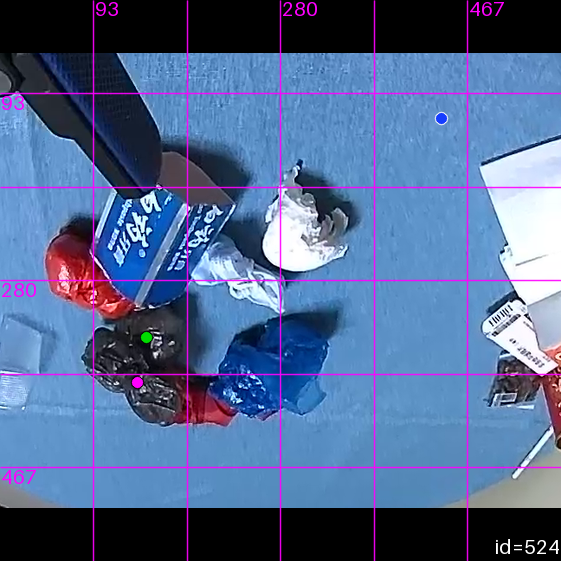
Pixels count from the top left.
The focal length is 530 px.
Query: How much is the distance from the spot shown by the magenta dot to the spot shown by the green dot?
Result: 4.0 centimetres
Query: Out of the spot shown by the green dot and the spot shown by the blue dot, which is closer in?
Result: the spot shown by the blue dot
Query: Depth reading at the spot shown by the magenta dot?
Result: 40.7 centimetres
